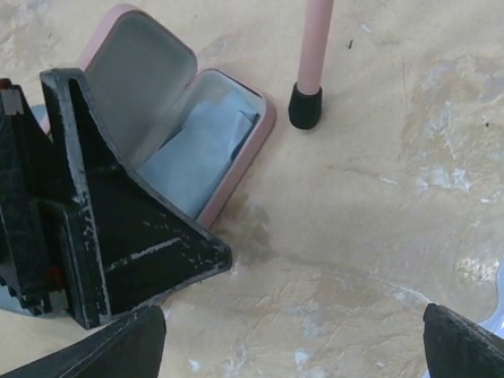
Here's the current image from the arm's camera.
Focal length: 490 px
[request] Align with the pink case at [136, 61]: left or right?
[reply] left
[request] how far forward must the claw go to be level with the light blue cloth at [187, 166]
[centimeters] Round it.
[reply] 19cm
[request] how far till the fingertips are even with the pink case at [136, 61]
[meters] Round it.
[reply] 0.22m
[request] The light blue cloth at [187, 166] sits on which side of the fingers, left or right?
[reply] left
